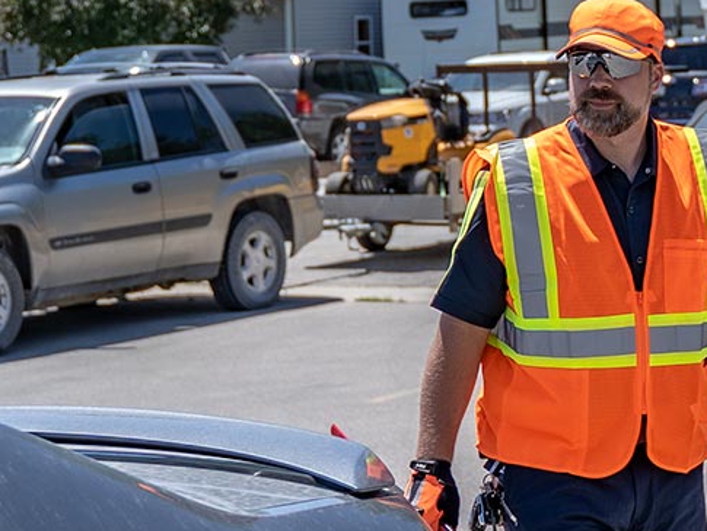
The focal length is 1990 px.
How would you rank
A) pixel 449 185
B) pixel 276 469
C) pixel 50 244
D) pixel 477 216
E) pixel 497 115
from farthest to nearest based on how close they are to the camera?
pixel 497 115, pixel 449 185, pixel 50 244, pixel 477 216, pixel 276 469

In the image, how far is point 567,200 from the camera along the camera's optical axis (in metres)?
4.16

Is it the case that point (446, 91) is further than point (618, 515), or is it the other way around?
point (446, 91)

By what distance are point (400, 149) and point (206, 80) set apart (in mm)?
2980

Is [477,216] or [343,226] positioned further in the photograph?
[343,226]

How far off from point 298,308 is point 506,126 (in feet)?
28.7

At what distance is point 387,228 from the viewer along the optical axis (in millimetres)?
19182

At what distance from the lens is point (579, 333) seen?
13.5ft

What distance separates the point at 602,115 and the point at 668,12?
30243 mm

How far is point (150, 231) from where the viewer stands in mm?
14659

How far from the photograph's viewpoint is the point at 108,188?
1433 cm

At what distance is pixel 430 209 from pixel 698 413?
13644 millimetres

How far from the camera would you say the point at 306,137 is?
98.7ft

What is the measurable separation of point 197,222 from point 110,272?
0.94 metres

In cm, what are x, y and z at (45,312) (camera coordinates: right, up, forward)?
(-249, -38, 1618)

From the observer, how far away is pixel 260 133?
16028 mm

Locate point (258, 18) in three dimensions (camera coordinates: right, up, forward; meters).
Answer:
(-1.89, 4.93, 39.92)

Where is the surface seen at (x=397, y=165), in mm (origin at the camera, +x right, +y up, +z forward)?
(398, 908, 18177)

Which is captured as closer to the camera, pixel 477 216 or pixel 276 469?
pixel 276 469

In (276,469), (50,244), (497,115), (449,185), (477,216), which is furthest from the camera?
(497,115)

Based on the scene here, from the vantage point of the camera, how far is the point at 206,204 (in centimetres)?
1514

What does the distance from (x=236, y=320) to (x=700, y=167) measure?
10.9 m

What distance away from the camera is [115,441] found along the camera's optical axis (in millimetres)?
3698
